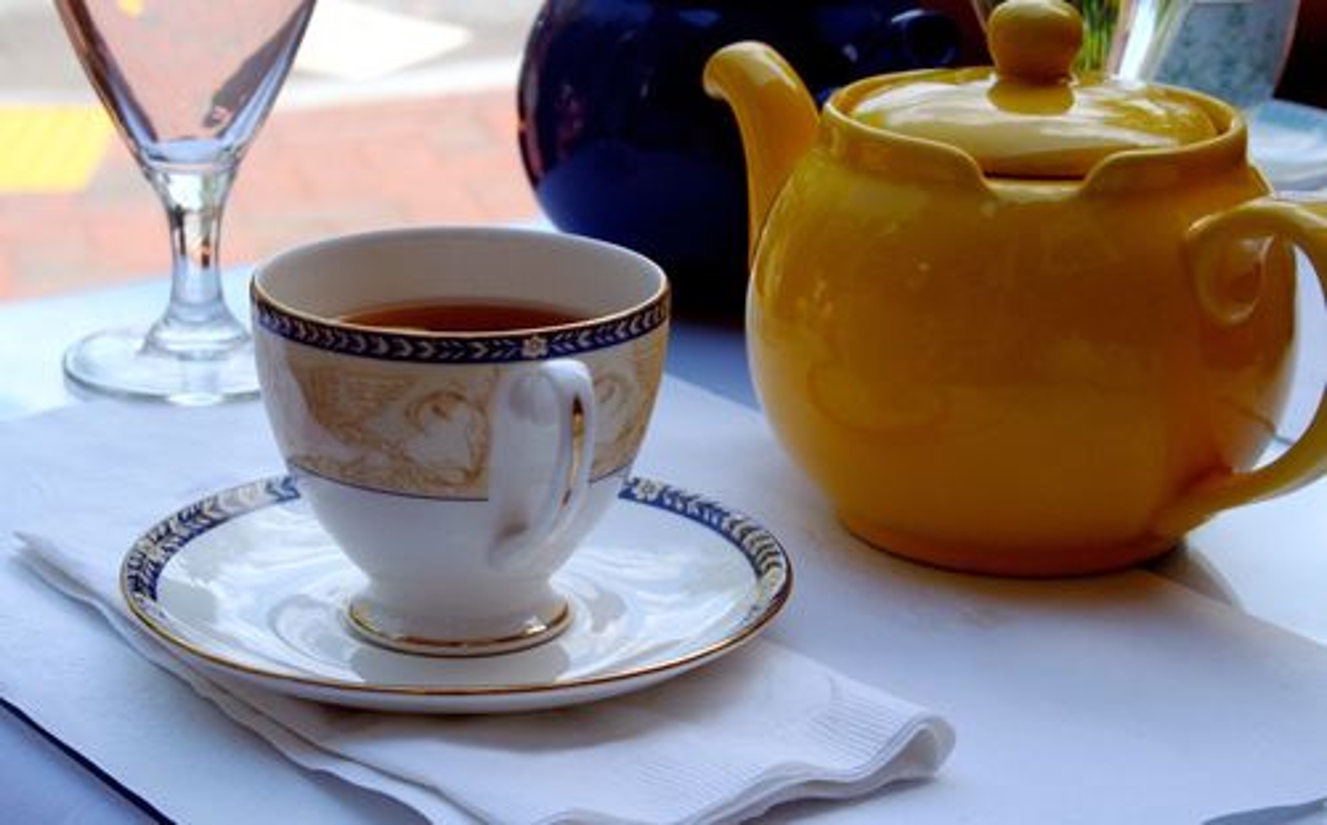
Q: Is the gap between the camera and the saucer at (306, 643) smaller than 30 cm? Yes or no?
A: No.
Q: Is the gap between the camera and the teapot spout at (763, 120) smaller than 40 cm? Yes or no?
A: No.
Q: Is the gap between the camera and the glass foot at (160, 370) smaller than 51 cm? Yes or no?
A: No.
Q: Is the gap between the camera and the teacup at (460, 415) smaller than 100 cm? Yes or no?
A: Yes.
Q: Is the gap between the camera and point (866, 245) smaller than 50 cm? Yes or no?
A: No.
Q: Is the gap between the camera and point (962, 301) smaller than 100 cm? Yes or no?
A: Yes.
